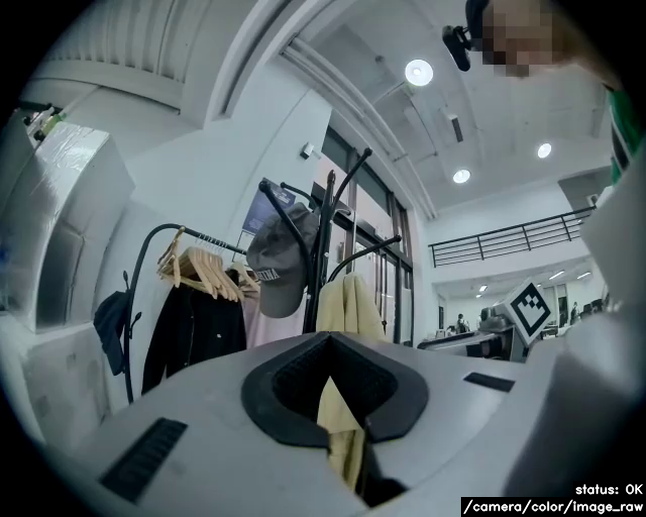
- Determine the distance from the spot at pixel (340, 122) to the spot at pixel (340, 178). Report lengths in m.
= 1.24
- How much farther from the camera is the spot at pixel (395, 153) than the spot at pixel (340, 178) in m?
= 0.62
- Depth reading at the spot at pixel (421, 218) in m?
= 4.47
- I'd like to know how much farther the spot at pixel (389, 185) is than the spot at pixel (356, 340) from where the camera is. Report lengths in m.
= 3.48
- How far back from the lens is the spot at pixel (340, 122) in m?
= 2.30
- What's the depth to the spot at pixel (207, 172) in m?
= 0.77
